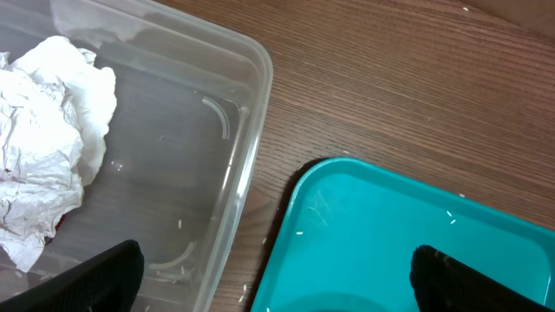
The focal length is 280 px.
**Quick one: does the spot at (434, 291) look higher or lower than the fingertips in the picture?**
lower

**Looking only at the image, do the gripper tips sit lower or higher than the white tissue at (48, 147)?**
lower

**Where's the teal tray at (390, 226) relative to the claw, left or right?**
right

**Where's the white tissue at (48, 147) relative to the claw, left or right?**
left

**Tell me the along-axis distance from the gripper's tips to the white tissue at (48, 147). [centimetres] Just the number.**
9.1

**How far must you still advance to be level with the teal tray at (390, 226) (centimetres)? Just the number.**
13.8

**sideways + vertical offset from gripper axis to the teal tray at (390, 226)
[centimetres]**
10.6 right / 10.3 down

